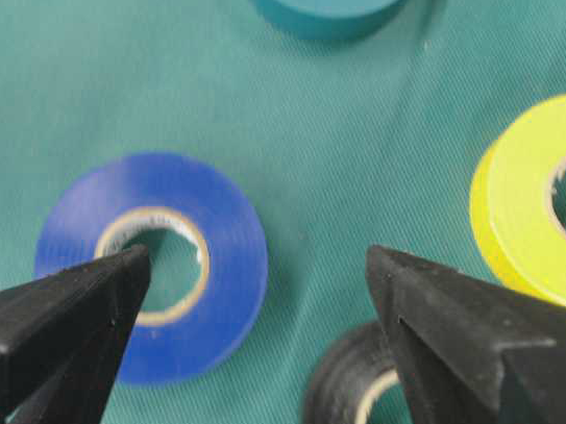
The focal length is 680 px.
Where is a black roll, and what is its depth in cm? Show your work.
Location: (348, 416)
Endpoints: (311, 376), (375, 400)
Apparent size = √((375 − 311)² + (400 − 376)²) = 68 px
Actual size ≈ 2.1 cm
Depth = focal length × actual size / apparent size = 680 × 2.1 / 68 = 21.0 cm
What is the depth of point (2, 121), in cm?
23.7
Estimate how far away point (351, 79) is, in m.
0.24
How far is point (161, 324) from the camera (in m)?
0.21
